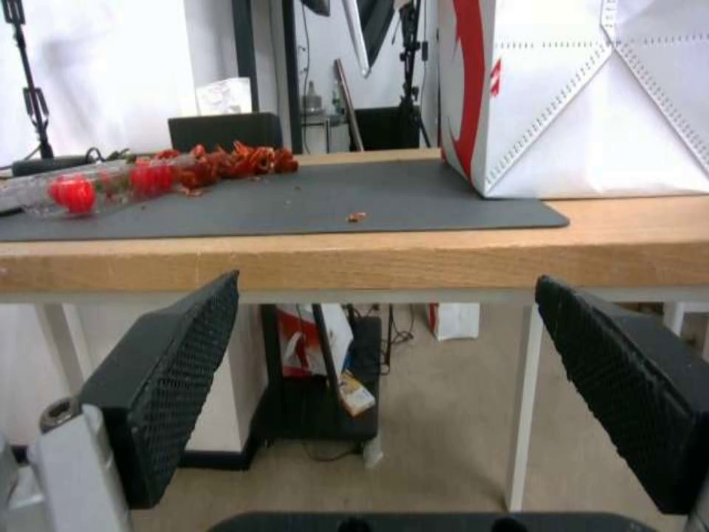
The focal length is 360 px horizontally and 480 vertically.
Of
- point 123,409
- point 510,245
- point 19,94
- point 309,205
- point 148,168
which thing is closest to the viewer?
point 123,409

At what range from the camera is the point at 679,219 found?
253mm

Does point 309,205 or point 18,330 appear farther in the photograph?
point 18,330

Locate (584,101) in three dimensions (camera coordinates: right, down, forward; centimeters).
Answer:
(19.3, -10.5, 30.2)

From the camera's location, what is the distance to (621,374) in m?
0.085

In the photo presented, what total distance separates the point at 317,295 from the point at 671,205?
0.287m

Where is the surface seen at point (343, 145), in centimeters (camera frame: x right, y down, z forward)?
(-9.9, -66.5, 261.5)

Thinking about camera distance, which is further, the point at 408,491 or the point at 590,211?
the point at 408,491

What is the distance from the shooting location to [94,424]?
65 mm

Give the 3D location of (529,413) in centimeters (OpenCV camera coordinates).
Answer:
(43.7, 27.9, 90.5)

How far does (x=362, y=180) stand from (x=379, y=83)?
2.487 m

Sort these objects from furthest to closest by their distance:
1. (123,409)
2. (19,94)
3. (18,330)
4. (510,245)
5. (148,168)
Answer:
(18,330)
(19,94)
(148,168)
(510,245)
(123,409)

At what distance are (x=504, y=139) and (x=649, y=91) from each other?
11.7cm

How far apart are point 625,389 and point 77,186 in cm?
43.8

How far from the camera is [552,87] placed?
0.302 m

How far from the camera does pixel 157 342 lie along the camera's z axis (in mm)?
84

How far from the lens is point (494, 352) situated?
1.628 meters

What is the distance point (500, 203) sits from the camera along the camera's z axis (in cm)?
31.6

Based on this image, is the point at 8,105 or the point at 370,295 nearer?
the point at 370,295

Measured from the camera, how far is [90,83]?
2.972 feet

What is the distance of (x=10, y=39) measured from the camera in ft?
2.941

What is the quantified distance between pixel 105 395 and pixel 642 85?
38.7cm

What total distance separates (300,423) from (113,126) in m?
0.862
